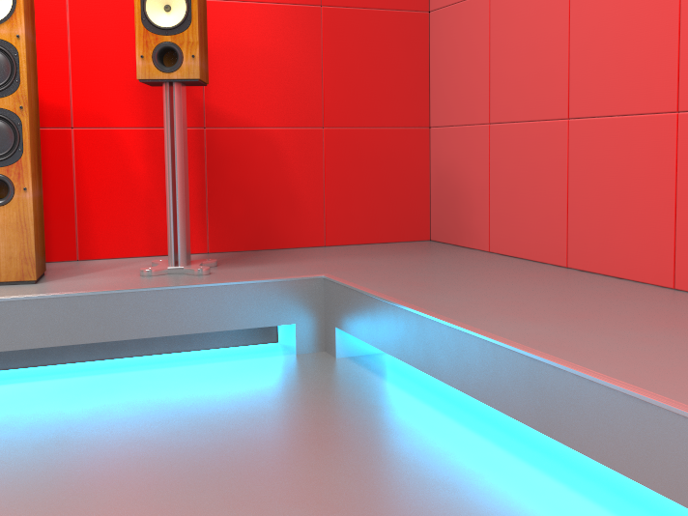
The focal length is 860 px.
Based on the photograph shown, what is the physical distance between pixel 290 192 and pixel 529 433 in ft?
5.96

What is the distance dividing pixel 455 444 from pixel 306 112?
1948mm

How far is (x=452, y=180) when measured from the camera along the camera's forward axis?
3587mm

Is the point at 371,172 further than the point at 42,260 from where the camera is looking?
Yes

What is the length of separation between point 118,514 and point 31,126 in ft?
4.96

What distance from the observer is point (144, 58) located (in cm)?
276

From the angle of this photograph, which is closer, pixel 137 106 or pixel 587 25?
pixel 587 25

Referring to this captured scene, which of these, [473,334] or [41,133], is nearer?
[473,334]

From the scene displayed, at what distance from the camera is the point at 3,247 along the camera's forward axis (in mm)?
2666

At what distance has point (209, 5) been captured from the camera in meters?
3.33

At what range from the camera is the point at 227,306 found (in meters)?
2.68

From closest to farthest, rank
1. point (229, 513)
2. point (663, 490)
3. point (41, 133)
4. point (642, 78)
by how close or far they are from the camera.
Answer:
1. point (663, 490)
2. point (229, 513)
3. point (642, 78)
4. point (41, 133)

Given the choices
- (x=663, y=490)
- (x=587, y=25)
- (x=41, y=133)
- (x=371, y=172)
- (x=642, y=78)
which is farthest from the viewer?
(x=371, y=172)

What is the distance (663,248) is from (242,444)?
133cm

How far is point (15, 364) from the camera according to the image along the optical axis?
2.66 meters

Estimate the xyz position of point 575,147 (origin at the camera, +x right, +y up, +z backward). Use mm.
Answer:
(763, 365, -2803)

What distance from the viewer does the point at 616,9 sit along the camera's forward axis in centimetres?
257

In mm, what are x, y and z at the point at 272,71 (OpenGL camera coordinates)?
(-288, 760, -3459)

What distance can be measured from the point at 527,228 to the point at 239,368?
3.86 ft

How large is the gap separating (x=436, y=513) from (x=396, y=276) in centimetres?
125

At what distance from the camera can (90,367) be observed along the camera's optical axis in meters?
2.66

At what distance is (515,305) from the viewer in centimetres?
222

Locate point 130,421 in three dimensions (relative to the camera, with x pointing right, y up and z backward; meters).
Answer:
(-0.52, -0.40, -2.12)
